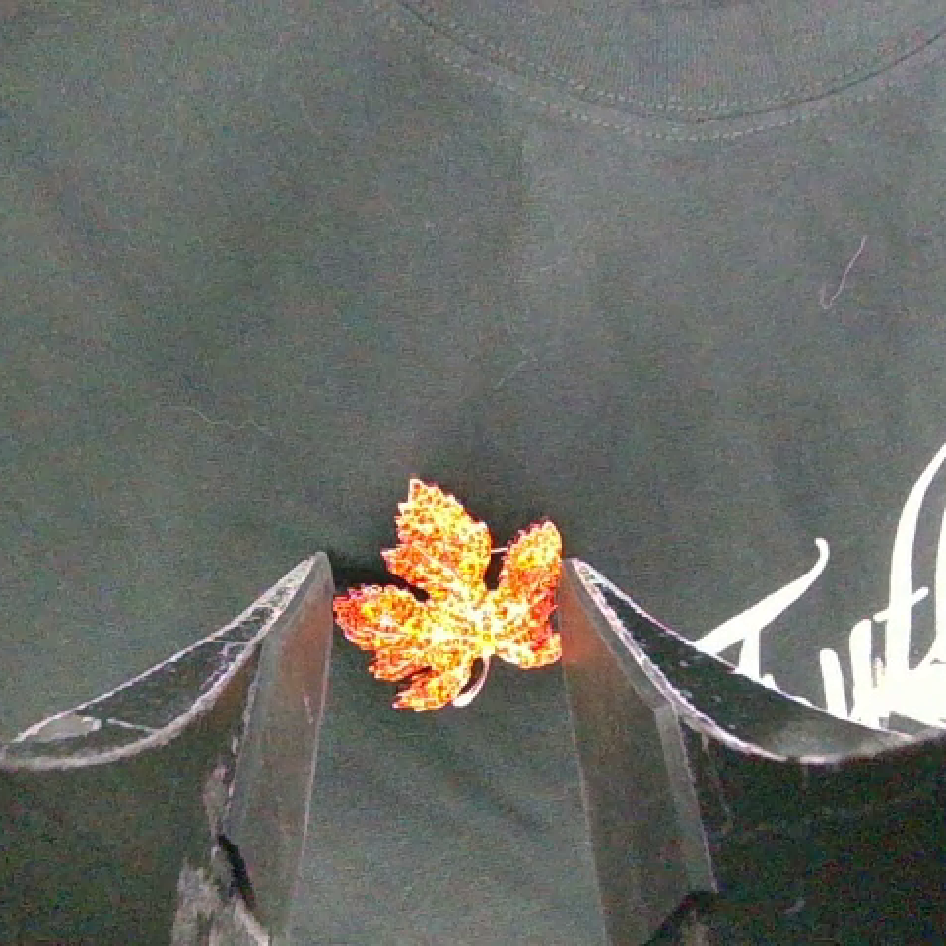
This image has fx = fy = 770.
[request] Which vertical line of a 3x3 composition grid lies closer to the garment at (680, 280): right or left?
(A) left
(B) right
[reply] B
[request] Want the garment at (680, 280) farther from the image centre? Push it from which side, left or right?
(A) right
(B) left
[reply] B
